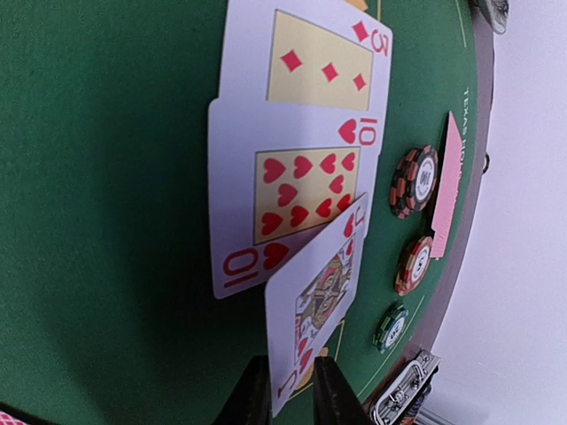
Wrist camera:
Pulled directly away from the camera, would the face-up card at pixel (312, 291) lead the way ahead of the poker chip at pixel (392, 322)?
no

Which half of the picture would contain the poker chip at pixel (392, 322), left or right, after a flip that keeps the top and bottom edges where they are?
left

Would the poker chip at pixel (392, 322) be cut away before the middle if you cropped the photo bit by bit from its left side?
no

